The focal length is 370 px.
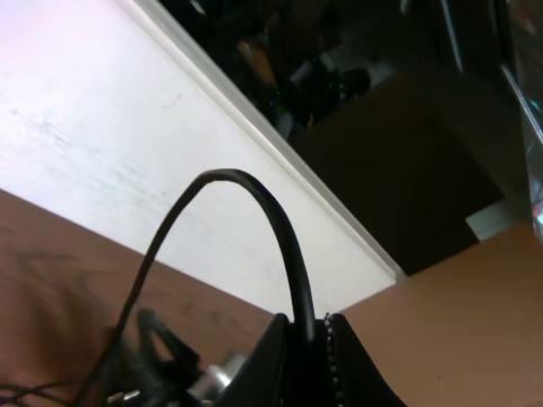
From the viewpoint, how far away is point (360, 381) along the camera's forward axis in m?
0.060

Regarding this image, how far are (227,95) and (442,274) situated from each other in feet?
2.799

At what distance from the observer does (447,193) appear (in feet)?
3.906

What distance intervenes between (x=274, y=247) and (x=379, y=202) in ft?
2.073

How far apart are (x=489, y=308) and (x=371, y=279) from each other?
0.328m

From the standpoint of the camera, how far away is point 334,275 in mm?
1021

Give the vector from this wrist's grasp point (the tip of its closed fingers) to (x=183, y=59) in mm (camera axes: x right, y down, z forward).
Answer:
(-124, -225, 406)

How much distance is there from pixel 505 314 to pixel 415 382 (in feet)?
0.992

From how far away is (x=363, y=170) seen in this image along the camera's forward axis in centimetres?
146.6

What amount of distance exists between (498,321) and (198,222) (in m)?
0.810

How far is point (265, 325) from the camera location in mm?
1052

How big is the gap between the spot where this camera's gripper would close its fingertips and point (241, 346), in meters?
0.882

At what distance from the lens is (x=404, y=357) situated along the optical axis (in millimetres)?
1014

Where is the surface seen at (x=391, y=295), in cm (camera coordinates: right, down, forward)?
(38.0, 29.0, 112.3)

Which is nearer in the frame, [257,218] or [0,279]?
[0,279]

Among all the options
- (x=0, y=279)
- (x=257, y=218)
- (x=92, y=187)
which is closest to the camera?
(x=0, y=279)

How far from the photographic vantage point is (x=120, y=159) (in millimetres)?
605

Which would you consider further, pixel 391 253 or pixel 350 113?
pixel 350 113

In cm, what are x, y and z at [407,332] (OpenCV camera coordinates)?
(40.0, 38.1, 104.0)

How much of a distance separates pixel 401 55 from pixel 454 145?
895 millimetres

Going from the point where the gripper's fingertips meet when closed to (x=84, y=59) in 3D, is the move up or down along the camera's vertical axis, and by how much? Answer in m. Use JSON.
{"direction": "up", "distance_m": 0.214}

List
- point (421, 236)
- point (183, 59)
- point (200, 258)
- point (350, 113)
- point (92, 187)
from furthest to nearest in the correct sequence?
point (350, 113) > point (421, 236) > point (200, 258) > point (92, 187) > point (183, 59)

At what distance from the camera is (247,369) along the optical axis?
0.066 meters

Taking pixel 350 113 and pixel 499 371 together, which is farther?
pixel 350 113

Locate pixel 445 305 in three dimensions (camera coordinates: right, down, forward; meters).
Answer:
(0.503, 0.297, 1.015)

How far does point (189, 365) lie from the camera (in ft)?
1.238

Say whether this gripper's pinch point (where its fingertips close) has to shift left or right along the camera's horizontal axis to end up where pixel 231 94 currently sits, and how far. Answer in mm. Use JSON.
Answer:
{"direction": "left", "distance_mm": 68}
